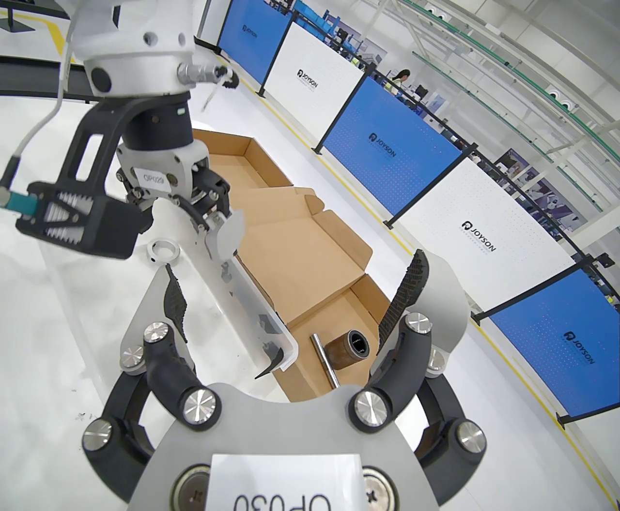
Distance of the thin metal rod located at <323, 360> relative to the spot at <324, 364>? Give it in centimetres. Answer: 0.6 centimeters
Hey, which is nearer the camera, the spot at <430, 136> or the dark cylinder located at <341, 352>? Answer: the dark cylinder located at <341, 352>
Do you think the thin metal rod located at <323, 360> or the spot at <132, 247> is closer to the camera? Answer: the spot at <132, 247>
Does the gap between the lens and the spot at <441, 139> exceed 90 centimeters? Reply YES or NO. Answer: YES
